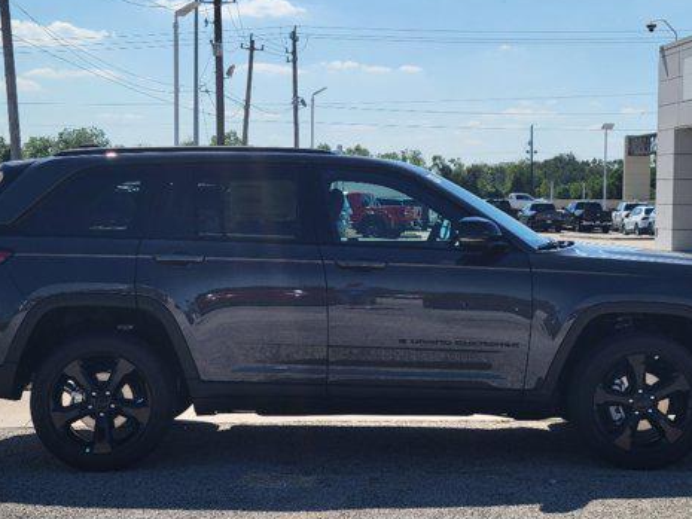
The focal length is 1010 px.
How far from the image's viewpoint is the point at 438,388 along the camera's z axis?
571 cm

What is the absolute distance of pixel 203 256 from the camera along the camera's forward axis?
5776 millimetres

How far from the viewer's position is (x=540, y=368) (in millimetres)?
5702

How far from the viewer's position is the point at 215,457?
627 cm

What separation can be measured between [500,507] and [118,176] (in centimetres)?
293

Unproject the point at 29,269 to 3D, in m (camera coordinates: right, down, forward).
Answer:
(-1.82, 0.06, 5.85)

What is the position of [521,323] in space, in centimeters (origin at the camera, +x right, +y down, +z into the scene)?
(99, 36, 568)

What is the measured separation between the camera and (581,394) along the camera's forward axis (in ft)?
18.8

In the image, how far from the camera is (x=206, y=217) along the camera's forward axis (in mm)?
5914

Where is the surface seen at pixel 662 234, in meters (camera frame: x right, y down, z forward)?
(9.44, -0.75, 29.79)

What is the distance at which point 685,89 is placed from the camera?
90.4 feet

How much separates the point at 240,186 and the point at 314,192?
1.46 ft

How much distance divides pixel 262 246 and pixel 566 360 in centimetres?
187

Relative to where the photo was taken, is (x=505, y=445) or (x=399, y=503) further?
(x=505, y=445)

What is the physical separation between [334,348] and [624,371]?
1.67 meters

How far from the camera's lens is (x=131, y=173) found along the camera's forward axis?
6.05m

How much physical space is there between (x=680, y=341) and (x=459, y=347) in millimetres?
1407

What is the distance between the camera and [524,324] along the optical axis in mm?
5682

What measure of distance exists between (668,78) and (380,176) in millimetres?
24877
